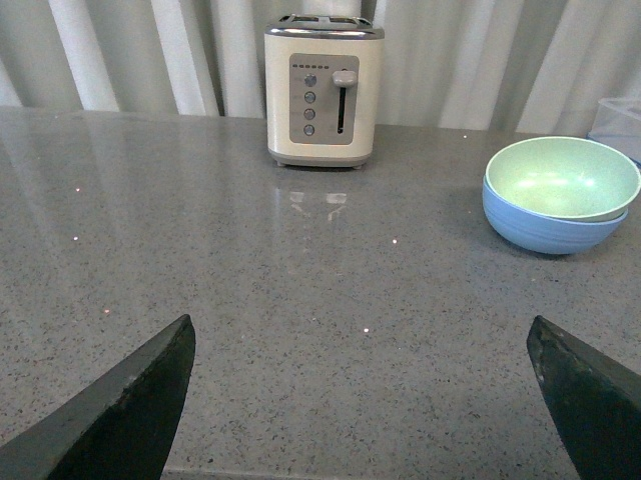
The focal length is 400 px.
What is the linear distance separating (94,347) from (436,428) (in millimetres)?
238

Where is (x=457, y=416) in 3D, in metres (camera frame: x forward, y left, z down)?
(0.246, -0.085, 0.106)

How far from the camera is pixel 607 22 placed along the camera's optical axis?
2.204ft

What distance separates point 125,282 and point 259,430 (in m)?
0.191

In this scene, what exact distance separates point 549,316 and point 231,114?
26.52 inches

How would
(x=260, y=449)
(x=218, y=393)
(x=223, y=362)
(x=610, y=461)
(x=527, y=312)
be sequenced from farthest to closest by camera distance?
(x=527, y=312), (x=223, y=362), (x=218, y=393), (x=260, y=449), (x=610, y=461)

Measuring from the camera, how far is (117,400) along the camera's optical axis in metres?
0.069

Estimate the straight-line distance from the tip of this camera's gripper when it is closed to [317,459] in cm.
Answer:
15.4

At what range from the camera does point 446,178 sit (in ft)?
1.883

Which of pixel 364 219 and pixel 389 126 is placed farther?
pixel 389 126

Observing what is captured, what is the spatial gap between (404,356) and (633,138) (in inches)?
23.18

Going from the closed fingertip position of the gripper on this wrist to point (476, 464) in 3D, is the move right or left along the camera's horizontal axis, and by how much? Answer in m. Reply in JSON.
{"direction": "right", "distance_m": 0.078}

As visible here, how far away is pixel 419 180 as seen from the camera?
563 millimetres

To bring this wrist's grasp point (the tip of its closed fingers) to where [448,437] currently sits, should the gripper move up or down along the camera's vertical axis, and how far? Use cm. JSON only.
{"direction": "down", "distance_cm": 9.2}

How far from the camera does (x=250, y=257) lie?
38.6 cm

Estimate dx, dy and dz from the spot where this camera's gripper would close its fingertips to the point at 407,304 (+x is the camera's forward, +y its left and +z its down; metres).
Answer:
(0.234, -0.064, 0.028)

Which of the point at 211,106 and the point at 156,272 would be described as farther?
the point at 211,106

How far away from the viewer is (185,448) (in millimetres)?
223

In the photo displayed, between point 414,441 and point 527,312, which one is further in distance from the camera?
point 527,312

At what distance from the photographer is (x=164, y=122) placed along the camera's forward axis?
0.768 m

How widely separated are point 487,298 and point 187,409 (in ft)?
0.835

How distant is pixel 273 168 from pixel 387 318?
33.6 centimetres

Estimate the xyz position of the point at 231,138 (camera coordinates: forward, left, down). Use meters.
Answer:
(0.698, 0.154, -0.188)

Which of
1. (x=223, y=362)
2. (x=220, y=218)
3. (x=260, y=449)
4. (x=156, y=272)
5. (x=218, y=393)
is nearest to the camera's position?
(x=260, y=449)

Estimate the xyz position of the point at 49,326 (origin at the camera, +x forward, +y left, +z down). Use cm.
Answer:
(29.9, 20.5, 6.1)

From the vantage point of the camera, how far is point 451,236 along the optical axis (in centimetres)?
43.4

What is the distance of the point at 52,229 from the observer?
42.0 centimetres
